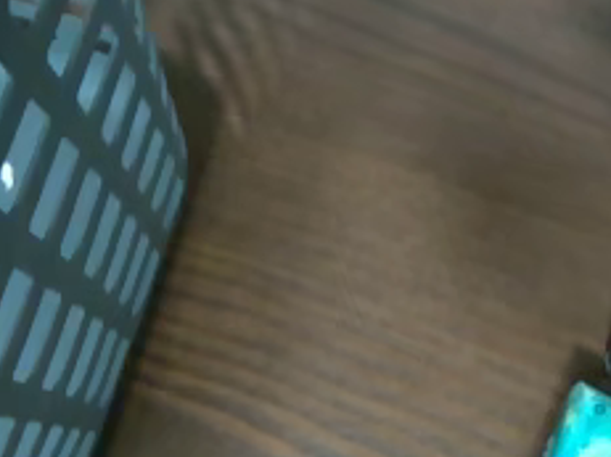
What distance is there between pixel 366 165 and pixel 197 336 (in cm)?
11.0

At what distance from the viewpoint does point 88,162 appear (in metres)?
0.266

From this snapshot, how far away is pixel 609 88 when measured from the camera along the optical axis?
41.3cm

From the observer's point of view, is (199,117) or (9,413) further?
(199,117)

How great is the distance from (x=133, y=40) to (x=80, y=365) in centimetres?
10.8

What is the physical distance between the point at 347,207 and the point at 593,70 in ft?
0.463

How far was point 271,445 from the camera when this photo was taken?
0.382 meters

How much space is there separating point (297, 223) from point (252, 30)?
0.333 feet

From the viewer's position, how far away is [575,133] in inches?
16.06

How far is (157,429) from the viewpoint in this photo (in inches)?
15.39

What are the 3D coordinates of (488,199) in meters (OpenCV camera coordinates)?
(0.086, -0.014, 0.403)

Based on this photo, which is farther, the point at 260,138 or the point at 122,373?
the point at 260,138

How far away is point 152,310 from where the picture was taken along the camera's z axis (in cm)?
40.8

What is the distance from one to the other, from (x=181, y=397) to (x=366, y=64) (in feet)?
0.589

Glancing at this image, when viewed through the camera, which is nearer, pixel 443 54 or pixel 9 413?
pixel 9 413

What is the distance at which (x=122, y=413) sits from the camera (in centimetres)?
39.5

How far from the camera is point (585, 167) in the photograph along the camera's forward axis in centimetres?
40.2

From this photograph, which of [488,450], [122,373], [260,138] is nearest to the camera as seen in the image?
[488,450]

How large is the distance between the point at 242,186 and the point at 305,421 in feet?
0.373

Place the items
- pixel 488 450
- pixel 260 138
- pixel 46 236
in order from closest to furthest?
pixel 46 236, pixel 488 450, pixel 260 138

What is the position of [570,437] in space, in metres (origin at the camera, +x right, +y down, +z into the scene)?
(0.108, 0.086, 0.338)

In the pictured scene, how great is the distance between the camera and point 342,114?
0.425m

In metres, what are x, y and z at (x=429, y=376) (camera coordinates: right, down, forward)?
(0.055, 0.066, 0.382)
